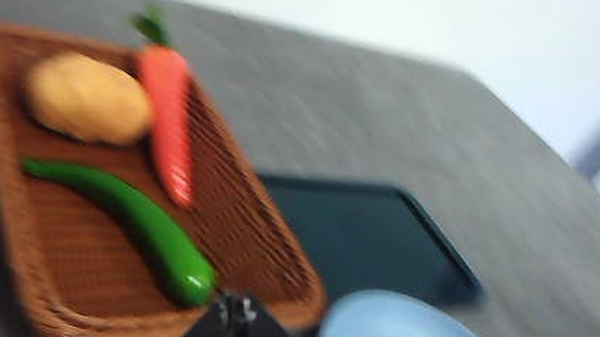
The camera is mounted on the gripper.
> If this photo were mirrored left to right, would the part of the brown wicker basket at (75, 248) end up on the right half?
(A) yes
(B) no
(A) yes
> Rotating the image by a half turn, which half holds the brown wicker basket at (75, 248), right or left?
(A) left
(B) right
(B) right
